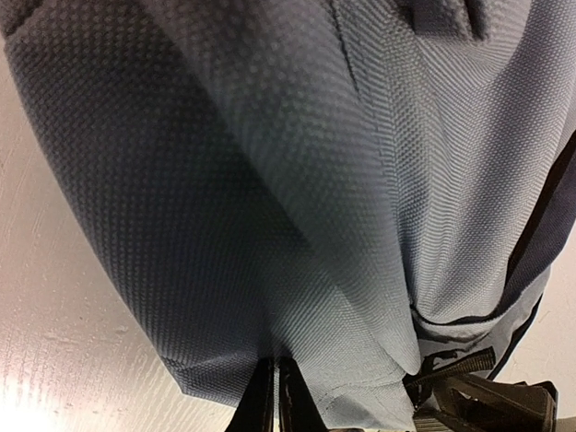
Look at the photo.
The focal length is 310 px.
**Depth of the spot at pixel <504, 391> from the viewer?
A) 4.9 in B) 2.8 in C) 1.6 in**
A)

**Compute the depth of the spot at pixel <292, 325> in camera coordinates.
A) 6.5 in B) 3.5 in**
B)

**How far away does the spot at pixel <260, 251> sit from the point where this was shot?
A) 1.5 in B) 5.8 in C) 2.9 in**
C)

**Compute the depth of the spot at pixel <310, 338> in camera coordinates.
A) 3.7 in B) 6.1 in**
A)

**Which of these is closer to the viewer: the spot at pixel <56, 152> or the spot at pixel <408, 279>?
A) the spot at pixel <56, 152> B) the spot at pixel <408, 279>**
A)

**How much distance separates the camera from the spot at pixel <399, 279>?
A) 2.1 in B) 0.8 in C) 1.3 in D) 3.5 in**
D)

